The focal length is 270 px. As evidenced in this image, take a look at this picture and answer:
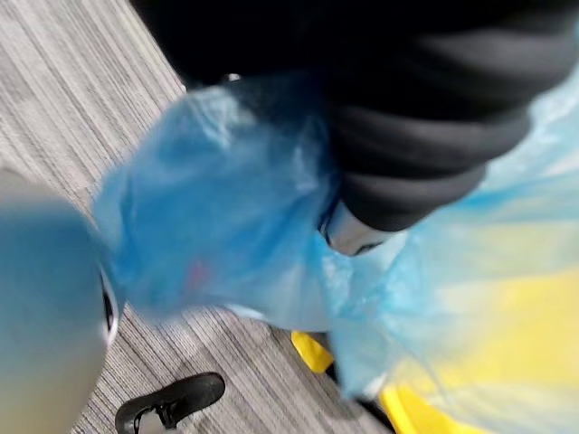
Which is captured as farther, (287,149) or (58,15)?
(58,15)

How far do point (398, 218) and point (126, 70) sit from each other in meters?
0.70

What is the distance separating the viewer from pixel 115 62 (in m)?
0.56

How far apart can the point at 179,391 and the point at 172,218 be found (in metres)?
0.58

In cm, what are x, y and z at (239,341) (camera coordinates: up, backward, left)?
(-25.7, -60.0, 12.8)

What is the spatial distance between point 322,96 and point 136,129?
62.8 cm

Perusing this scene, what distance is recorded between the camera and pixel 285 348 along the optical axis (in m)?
0.63

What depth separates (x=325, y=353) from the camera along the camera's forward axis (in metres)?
0.60

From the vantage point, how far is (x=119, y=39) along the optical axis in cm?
56.8

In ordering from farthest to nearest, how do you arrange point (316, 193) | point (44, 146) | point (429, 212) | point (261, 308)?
point (44, 146) → point (261, 308) → point (316, 193) → point (429, 212)

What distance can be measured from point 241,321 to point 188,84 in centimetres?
59.0

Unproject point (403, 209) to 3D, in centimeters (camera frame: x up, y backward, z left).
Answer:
(0.4, -6.6, -2.6)

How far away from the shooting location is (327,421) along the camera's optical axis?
657mm

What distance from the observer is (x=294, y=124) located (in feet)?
0.26

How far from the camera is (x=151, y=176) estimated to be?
95mm

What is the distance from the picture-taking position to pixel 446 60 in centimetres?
4.2

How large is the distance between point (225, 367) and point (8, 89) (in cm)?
68.6

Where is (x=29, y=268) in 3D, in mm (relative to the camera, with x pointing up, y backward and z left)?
(-15, -97, 96)

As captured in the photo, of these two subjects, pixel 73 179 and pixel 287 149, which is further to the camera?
pixel 73 179

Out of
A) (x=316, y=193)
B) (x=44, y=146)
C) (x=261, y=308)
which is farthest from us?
(x=44, y=146)

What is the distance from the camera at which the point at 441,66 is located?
0.140ft

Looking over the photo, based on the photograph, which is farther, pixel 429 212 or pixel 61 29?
pixel 61 29

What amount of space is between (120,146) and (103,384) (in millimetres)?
461
